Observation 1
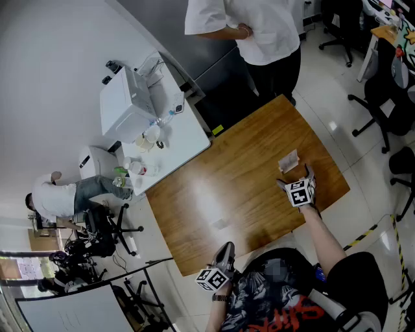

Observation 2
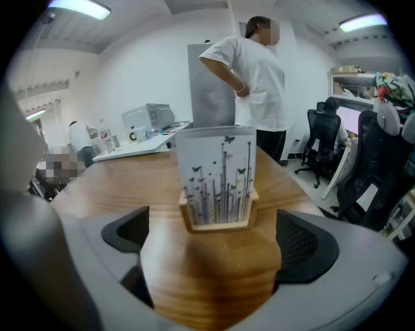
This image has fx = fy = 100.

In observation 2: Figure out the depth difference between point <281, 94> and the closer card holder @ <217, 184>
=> Point <281, 94> sits 13.3 in further back.
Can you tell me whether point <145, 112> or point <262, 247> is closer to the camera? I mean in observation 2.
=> point <262, 247>
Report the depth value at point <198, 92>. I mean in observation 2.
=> It's 29.2 in away.
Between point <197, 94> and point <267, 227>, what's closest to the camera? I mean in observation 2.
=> It looks like point <267, 227> is nearer.
